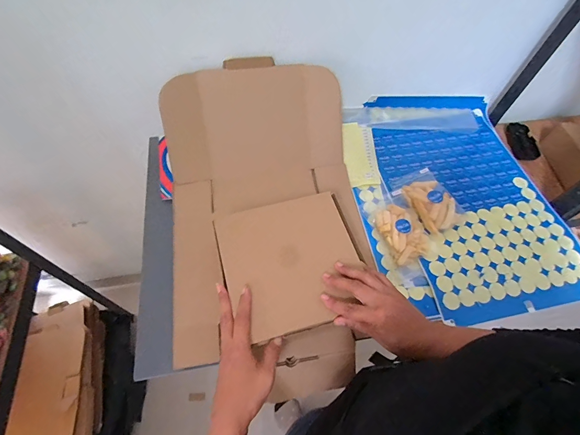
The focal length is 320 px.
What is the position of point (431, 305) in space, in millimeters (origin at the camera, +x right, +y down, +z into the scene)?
(246, 152, 553)

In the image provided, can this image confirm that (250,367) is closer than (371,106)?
Yes

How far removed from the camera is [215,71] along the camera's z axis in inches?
23.14

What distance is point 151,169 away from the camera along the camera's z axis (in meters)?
0.669

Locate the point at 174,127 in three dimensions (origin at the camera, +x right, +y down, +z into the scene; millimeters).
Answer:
(-218, -169, 600)

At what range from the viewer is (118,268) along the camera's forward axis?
1275 millimetres

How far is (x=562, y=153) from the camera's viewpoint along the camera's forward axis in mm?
724

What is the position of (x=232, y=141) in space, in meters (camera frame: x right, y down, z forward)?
(-0.116, -0.154, 0.643)

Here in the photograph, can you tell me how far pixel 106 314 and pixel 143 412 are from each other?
1.251ft

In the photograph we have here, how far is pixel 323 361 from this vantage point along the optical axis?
49.4 cm

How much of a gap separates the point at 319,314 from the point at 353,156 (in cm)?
39.7

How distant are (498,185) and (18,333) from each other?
111.7 centimetres

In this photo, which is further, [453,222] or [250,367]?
[453,222]

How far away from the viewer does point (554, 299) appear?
1.856 feet

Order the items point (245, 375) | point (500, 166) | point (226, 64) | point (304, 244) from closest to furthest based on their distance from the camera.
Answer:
1. point (245, 375)
2. point (304, 244)
3. point (226, 64)
4. point (500, 166)

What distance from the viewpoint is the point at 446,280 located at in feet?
1.863

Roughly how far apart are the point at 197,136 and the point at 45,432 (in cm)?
94.6

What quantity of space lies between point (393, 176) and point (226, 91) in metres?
0.386

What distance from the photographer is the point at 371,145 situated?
28.67 inches

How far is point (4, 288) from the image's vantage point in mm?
702

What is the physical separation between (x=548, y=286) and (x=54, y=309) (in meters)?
1.409

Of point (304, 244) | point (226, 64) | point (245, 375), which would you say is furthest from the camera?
point (226, 64)

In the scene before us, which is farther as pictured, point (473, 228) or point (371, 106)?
point (371, 106)
